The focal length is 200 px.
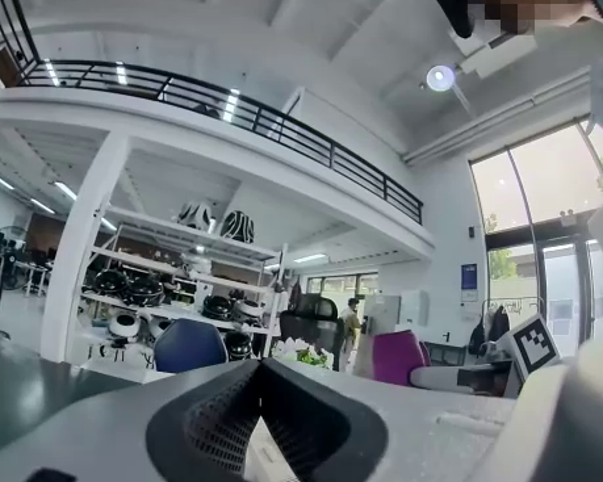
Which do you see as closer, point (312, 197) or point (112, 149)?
point (112, 149)

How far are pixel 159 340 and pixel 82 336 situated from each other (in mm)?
1261

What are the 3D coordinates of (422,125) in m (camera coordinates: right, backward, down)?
(3.139, -4.510, -2.916)

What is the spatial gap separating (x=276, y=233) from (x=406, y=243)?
2.566 meters

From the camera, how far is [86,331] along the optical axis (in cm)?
110.3

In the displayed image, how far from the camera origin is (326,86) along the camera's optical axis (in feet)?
11.768

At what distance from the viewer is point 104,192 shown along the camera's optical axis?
4.305ft

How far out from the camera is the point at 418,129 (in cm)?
460.3

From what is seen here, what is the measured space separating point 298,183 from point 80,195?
2310 millimetres

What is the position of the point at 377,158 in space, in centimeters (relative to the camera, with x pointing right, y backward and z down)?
(153.2, -381.6, -162.8)

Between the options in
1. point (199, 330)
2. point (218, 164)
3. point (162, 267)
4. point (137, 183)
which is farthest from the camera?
point (137, 183)

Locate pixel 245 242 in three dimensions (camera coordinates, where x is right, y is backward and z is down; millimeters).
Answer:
(-604, -2072, 10)

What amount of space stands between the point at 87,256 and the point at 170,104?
2.123 meters

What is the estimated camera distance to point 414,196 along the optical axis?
389.1cm

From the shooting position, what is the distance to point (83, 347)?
120.2 cm

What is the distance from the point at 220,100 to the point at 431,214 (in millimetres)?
4279

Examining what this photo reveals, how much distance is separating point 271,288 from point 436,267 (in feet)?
10.538

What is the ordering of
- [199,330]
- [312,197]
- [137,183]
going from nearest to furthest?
[199,330] → [312,197] → [137,183]

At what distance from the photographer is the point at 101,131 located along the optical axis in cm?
131.8

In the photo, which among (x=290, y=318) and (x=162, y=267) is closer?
(x=290, y=318)

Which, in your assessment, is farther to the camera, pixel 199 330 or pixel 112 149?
pixel 112 149

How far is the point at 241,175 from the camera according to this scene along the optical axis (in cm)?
212.9

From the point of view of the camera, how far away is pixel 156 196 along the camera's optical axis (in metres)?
3.227
